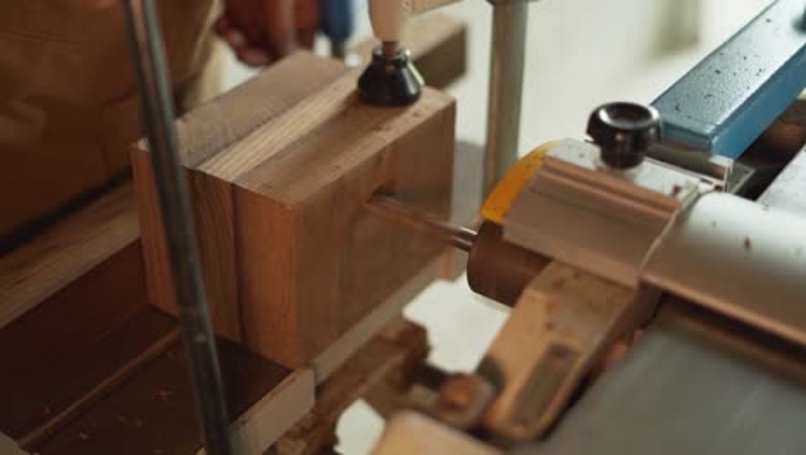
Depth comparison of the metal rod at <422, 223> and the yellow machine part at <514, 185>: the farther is the metal rod.
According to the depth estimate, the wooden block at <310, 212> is 103.0 centimetres from the camera.
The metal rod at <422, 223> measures 1.3 centimetres across.
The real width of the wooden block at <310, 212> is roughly 16.3 centimetres.
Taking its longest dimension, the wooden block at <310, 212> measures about 23.2 centimetres.
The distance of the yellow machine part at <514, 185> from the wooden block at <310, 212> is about 16.0 centimetres.
